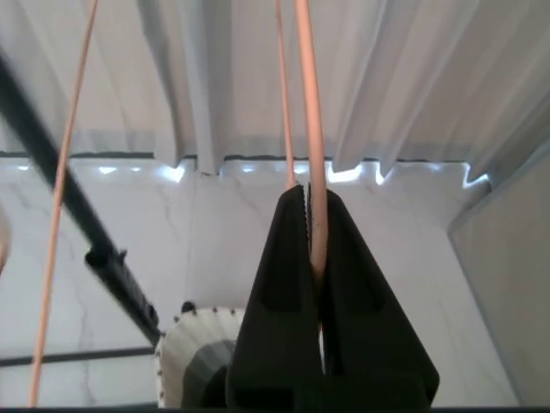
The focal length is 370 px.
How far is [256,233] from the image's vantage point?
1.26 meters

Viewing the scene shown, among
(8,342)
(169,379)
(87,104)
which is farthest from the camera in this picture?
(87,104)

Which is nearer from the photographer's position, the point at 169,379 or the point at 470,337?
the point at 169,379

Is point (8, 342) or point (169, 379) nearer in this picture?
point (169, 379)

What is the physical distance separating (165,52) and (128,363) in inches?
33.59

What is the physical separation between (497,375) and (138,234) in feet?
3.89

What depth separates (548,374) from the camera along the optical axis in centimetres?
95.7

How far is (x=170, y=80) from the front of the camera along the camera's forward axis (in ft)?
3.55

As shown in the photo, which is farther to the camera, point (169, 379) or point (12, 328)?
point (12, 328)

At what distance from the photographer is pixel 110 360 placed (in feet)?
3.28

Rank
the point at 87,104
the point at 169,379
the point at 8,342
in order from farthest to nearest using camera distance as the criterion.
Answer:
the point at 87,104
the point at 8,342
the point at 169,379

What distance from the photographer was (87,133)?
129.4 centimetres

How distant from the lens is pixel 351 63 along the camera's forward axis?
1.09 metres

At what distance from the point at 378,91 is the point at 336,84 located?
142 mm

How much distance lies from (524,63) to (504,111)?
187 millimetres

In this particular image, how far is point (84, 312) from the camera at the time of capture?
1.07 metres

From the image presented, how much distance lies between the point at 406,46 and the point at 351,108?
9.44 inches

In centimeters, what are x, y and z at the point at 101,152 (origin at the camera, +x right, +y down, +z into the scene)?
(-63.1, -19.8, 134.7)

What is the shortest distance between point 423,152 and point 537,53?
0.48m

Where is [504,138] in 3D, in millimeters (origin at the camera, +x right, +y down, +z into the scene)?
(867, -257, 1387)

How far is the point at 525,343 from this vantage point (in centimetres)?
102.2

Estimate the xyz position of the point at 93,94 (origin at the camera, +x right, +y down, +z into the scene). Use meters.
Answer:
(-0.578, -0.356, 1.176)

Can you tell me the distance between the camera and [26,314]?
1047 mm
